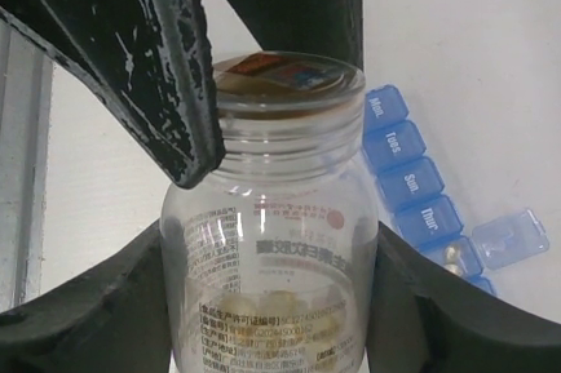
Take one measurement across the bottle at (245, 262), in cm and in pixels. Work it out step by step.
Real span: about 4.8 cm
Endpoints: (163, 262), (374, 262)
Span in pixels = 374 - 163 = 211 px
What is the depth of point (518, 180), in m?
0.351
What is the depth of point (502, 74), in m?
0.378
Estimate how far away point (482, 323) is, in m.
0.073
